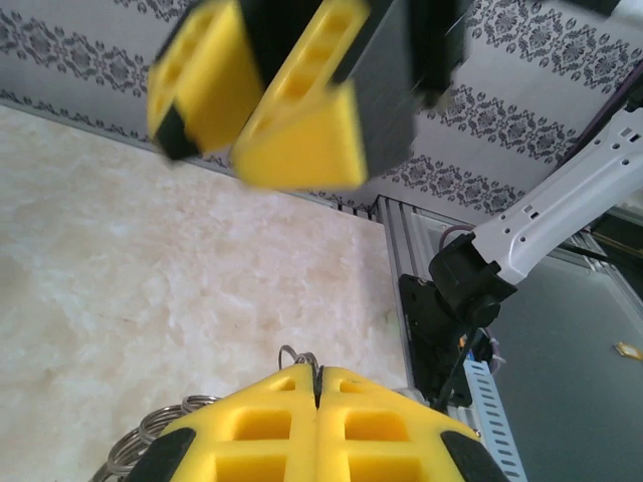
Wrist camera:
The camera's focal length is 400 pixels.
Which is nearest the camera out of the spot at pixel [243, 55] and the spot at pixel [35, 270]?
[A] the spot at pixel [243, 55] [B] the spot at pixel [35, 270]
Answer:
[A] the spot at pixel [243, 55]
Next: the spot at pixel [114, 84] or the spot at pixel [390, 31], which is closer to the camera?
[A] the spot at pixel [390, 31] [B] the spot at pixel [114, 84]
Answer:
[A] the spot at pixel [390, 31]
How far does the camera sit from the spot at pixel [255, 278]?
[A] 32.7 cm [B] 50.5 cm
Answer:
[B] 50.5 cm
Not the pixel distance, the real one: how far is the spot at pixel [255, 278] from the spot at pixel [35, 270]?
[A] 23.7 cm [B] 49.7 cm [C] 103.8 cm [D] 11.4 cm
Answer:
[A] 23.7 cm
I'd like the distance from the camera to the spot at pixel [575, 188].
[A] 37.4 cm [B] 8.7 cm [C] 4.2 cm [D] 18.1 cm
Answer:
[A] 37.4 cm
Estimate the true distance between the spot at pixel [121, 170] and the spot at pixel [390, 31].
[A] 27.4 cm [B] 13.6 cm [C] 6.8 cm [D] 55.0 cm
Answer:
[D] 55.0 cm
